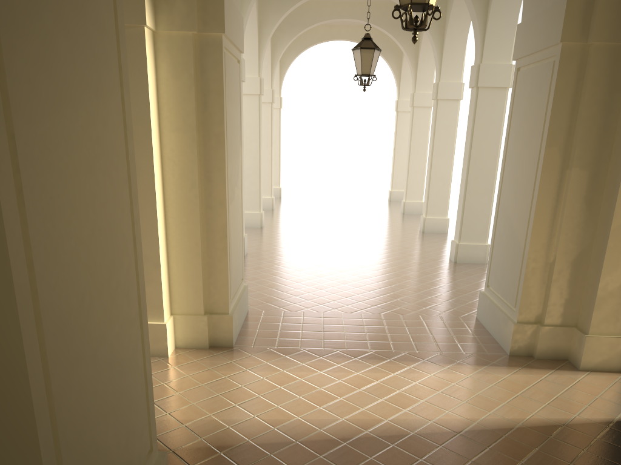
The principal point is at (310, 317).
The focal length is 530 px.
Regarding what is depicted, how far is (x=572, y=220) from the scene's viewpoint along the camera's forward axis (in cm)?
612

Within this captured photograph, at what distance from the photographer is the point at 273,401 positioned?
542cm

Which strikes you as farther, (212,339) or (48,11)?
(212,339)

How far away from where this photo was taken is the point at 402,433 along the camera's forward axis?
4895 millimetres

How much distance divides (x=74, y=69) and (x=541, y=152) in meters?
5.31

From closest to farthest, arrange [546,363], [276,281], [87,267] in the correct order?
[87,267]
[546,363]
[276,281]

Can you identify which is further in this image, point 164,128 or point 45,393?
point 164,128

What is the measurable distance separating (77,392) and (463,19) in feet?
46.4

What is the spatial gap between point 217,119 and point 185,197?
94 centimetres

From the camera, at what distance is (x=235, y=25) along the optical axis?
627cm

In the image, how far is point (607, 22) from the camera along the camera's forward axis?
5428 mm

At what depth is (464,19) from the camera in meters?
13.2

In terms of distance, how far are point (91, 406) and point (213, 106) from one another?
4.31 meters

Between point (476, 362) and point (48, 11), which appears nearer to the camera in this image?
point (48, 11)

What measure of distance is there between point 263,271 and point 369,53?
4.30m

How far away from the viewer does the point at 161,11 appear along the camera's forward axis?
5466 mm

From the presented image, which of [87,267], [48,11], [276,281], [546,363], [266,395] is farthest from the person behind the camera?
[276,281]

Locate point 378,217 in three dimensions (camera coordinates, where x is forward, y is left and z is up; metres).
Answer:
(17.84, -2.27, 3.35)

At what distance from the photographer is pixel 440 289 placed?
378 inches

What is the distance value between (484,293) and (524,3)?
3.79 metres

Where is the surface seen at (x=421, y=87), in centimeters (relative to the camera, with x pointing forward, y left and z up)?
(1759, -369, 762)

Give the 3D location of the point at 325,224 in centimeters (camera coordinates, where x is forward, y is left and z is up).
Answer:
(1623, -45, 284)

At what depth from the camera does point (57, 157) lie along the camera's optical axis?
2.17m
